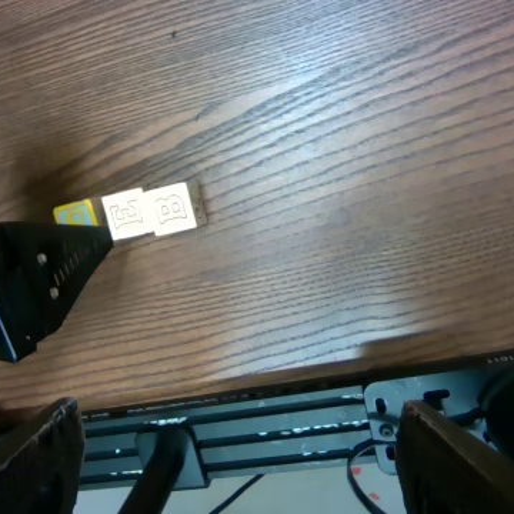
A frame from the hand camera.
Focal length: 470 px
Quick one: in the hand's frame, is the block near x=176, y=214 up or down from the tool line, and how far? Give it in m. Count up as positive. -0.03
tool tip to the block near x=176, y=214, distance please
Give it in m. 0.22
